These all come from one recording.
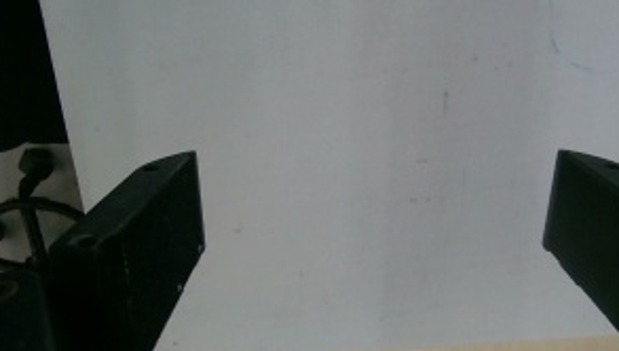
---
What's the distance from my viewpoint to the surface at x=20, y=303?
Maybe 6.3 cm.
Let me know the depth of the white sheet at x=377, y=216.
About 31.0 cm from the camera.
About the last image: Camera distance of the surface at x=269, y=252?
I'd say 32.0 cm.
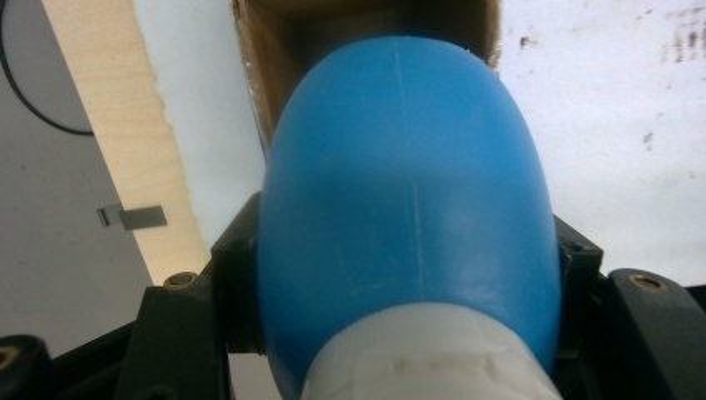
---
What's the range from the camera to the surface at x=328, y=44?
The depth is 29.2 cm.
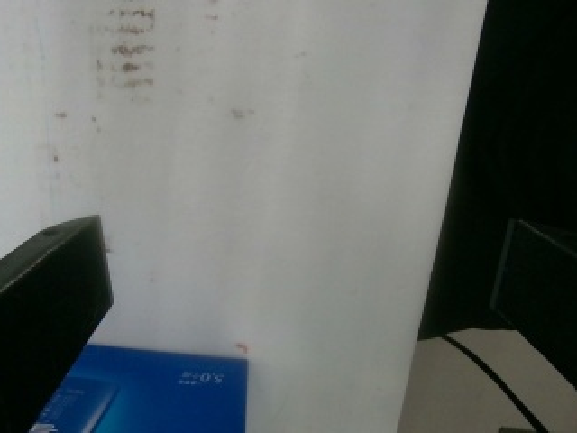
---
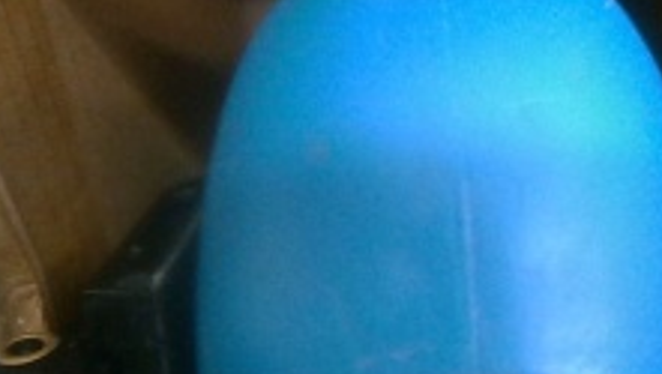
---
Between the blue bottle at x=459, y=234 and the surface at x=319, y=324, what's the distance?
Roughly 1.7 cm.
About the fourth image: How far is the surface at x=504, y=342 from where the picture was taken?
6.3 cm from the camera.
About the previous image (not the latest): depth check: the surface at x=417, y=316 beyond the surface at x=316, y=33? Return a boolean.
True
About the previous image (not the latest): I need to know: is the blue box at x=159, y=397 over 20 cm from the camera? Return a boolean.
True
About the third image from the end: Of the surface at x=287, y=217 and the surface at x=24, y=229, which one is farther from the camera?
The surface at x=24, y=229.
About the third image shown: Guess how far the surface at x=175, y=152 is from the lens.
The depth is 28.0 cm.
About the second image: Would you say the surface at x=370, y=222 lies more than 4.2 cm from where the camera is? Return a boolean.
True
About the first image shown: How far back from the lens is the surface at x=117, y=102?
Somewhere near 28.8 cm.
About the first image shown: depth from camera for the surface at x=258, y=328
It's 34.0 cm away.
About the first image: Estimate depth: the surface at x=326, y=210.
Roughly 30.9 cm.
